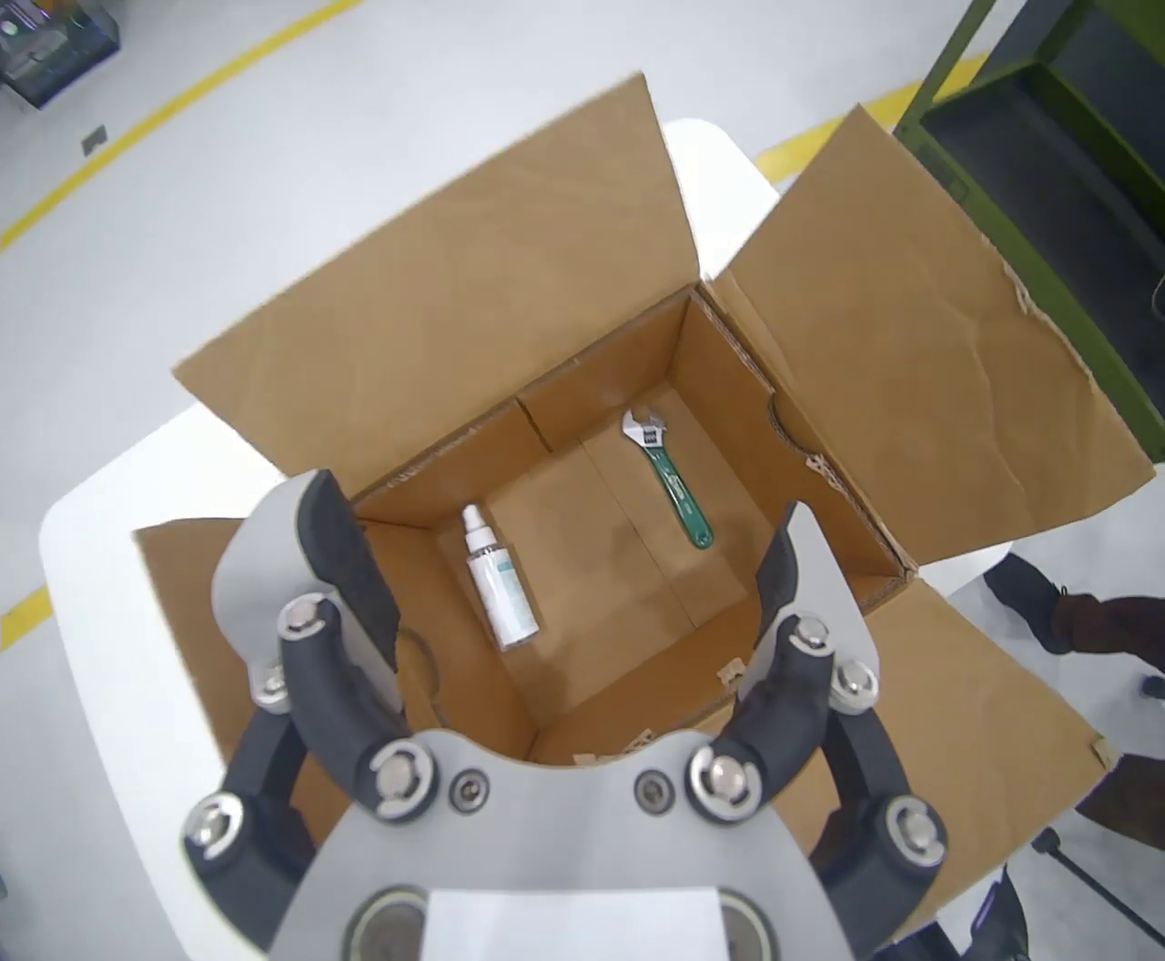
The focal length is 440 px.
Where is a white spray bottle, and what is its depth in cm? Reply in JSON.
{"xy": [495, 582], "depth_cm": 39.6}
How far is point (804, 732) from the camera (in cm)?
6.8
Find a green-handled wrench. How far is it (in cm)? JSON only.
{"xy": [669, 477], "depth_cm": 42.3}
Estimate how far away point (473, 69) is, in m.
1.270
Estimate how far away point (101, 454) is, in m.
1.179
